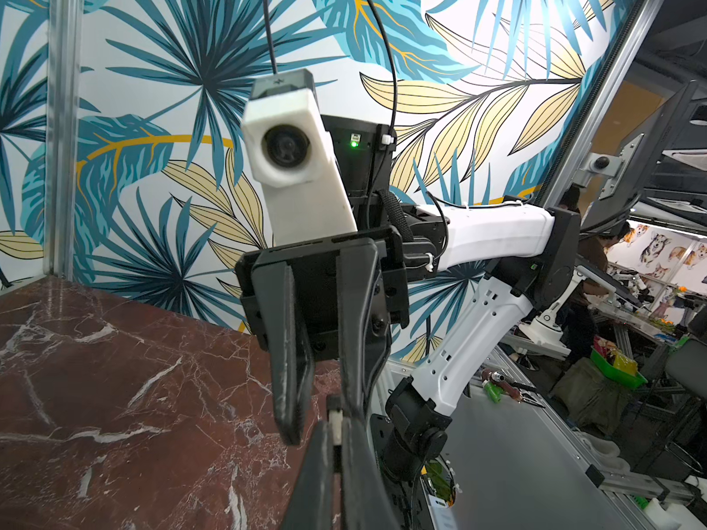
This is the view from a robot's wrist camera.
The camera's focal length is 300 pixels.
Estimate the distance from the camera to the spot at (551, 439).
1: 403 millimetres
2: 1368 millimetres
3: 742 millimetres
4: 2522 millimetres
3
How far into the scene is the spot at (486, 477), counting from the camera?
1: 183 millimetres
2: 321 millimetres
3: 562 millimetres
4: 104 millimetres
3
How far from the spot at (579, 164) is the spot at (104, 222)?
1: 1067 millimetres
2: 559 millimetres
1
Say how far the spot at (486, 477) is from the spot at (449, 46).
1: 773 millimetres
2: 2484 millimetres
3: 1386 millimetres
1
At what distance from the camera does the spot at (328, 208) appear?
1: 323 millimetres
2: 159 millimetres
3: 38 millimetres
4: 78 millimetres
2
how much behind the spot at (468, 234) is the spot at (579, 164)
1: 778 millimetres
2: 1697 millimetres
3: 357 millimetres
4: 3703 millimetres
3
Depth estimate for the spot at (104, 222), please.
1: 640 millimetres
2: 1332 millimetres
1
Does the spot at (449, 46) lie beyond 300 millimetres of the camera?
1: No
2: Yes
2
